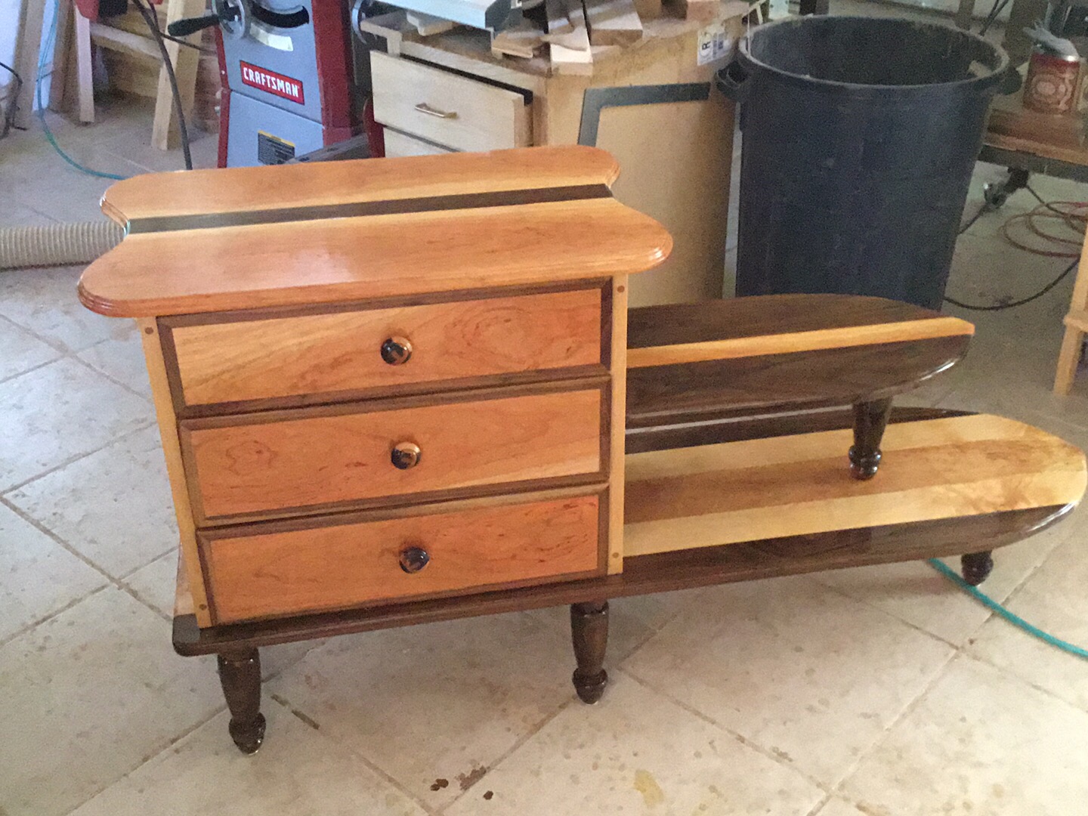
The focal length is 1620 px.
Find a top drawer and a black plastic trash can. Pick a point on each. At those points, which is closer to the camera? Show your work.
Top drawer: pixel (371, 350), depth ≈ 208.9 cm
Black plastic trash can: pixel (857, 153), depth ≈ 286.0 cm
Comparison: 208.9 < 286.0
Closer to the camera: top drawer
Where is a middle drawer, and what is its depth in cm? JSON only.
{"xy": [392, 450], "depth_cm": 215.7}
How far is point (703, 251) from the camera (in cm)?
332.5
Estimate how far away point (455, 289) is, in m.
2.06
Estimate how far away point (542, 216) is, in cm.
218.2
